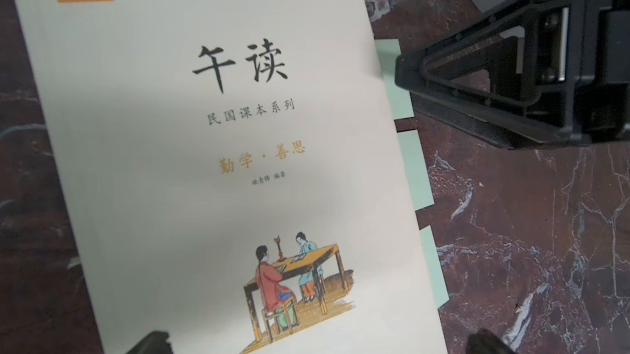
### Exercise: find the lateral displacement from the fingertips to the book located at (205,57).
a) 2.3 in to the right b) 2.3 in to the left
b

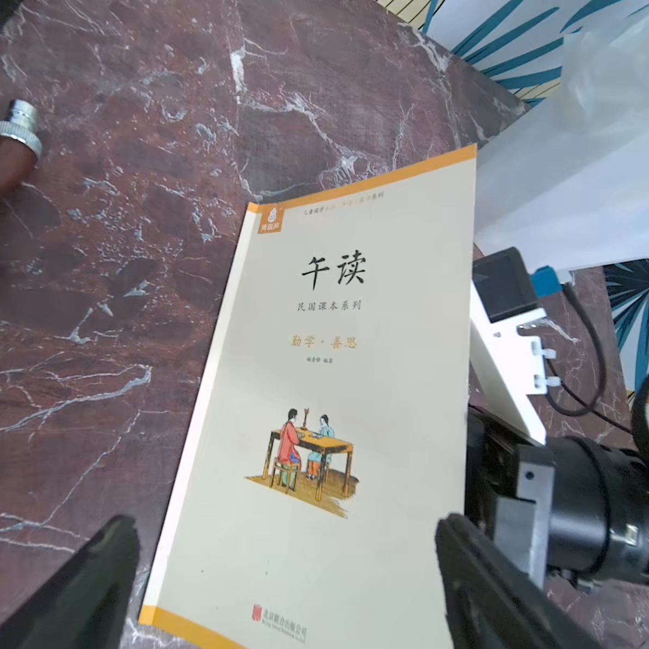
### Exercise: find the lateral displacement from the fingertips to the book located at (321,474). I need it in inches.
0.7 in to the right

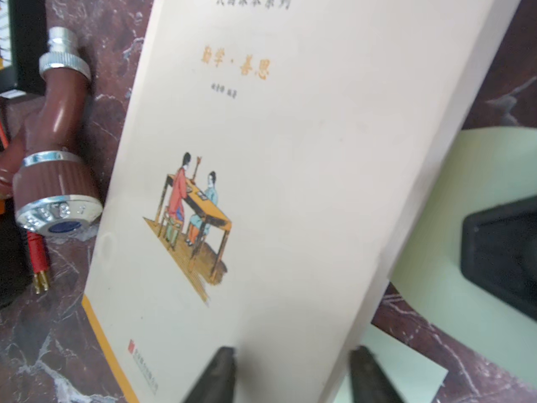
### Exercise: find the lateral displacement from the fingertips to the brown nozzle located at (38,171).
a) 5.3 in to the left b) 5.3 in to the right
a

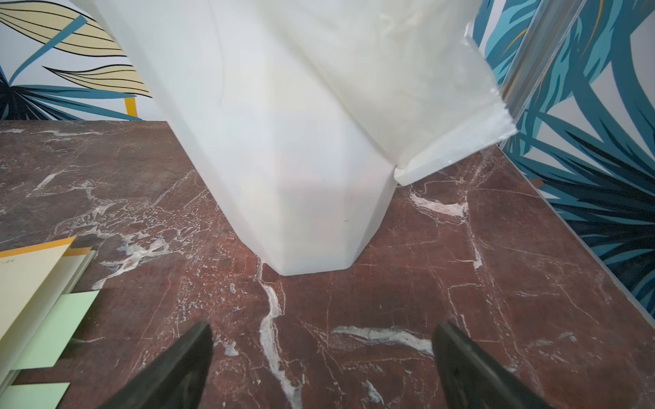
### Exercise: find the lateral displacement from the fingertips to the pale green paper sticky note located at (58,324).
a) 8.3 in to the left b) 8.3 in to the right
a

